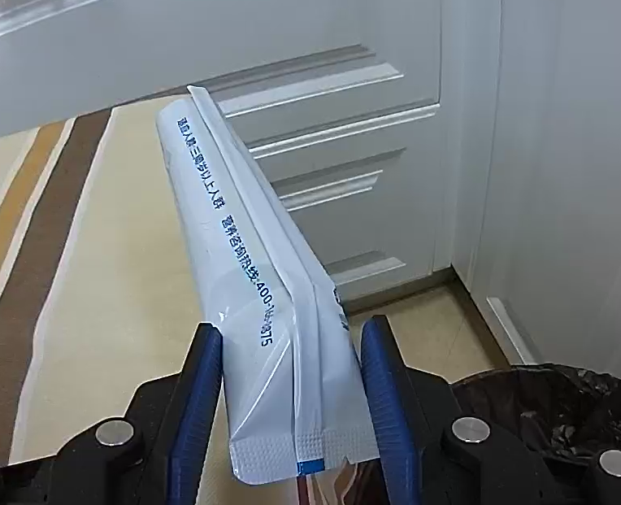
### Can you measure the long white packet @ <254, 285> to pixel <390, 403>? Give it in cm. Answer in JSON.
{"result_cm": 4.7}

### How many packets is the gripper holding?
The gripper is holding one packet.

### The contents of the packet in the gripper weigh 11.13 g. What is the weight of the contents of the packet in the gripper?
The contents of the packet weigh 11.13 g.

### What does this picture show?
A gripper with blue-padded fingers holds a long white packet with blue printed writing beside a striped tablecloth, with white panelled doors and a black-lined bin nearby.

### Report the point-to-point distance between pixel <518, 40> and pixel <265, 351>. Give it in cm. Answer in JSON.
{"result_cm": 44.8}

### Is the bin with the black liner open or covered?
Open at the top

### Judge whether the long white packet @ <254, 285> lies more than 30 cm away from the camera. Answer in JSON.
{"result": false}

